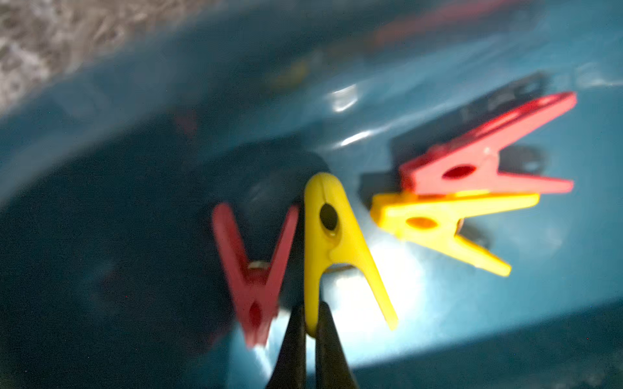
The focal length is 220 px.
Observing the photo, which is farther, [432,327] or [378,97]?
[432,327]

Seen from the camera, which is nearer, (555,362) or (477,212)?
(477,212)

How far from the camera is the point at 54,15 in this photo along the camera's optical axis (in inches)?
2.94

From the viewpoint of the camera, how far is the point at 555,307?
9.8cm

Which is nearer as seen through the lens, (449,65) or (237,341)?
(449,65)

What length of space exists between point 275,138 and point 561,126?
105 millimetres

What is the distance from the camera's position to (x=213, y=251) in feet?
0.296

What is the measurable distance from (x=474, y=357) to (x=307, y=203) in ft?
0.361

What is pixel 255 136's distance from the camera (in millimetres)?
79

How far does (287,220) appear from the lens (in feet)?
0.270

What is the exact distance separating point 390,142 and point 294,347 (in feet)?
0.239

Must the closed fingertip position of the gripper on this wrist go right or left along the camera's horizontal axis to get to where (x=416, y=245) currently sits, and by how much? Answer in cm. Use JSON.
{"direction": "right", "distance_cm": 4.6}

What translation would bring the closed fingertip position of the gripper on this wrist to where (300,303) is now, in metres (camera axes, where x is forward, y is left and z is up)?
(-0.003, 0.002, 0.005)

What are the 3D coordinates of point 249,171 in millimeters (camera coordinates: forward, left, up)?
(83, 21, 6)

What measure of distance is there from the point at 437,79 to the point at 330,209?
5.6 centimetres

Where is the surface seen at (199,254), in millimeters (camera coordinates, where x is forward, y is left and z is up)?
(91, 44, -26)

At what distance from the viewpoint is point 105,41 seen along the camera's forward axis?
77 millimetres

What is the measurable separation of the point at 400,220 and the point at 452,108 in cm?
4.2

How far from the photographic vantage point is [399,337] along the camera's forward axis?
10.1 cm

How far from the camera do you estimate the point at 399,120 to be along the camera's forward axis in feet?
0.257

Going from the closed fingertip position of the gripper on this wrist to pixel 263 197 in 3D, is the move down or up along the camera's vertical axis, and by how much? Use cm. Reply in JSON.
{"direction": "up", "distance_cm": 4.7}

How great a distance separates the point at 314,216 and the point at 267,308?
40mm

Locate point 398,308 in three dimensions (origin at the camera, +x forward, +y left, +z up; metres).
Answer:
(0.098, -0.041, -0.050)

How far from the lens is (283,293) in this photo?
95mm

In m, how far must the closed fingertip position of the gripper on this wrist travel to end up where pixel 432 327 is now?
0.059
